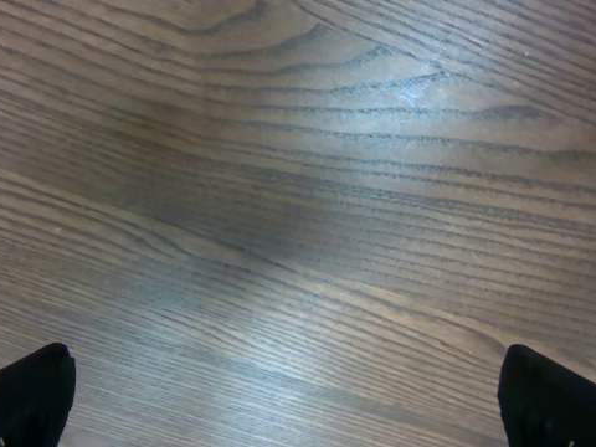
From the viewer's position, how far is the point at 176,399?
25.1cm

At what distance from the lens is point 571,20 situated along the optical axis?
0.196 meters

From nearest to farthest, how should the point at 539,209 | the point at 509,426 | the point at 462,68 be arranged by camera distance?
the point at 509,426 < the point at 462,68 < the point at 539,209

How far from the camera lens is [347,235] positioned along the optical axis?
22.4 cm

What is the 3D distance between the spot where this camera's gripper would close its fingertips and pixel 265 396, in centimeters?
17.5

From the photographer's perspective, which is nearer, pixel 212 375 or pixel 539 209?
pixel 539 209

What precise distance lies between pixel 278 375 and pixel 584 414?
19.9 cm

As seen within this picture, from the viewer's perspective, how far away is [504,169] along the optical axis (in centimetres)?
21.6

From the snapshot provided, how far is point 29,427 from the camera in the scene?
0.257ft

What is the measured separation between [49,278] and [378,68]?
8.40 inches

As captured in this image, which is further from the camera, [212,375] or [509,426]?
[212,375]

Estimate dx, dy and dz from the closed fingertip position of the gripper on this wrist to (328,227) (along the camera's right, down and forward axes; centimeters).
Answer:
(2.1, -3.2, 12.7)

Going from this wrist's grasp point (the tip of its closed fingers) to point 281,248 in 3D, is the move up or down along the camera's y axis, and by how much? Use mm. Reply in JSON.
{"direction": "up", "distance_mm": 20}

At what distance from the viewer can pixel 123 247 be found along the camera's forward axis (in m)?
0.221

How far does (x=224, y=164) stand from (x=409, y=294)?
0.128m

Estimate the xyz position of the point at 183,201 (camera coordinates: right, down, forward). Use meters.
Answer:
(-0.062, -0.012, 0.215)

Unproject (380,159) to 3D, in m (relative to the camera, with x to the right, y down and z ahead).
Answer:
(0.043, -0.033, 0.212)

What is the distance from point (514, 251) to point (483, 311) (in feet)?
0.128

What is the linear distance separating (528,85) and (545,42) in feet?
0.066

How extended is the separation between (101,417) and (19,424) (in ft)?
0.702

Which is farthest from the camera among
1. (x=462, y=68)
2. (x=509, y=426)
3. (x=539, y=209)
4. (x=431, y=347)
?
(x=431, y=347)

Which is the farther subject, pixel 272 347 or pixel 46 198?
pixel 272 347

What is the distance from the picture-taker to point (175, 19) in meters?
0.190

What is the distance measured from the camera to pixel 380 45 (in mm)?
197

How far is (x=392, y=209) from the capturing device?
8.67 inches

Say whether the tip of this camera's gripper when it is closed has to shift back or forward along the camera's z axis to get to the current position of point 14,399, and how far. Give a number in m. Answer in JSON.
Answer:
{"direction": "back", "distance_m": 0.024}

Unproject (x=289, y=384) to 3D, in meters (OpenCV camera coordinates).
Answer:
(-0.005, 0.100, 0.251)
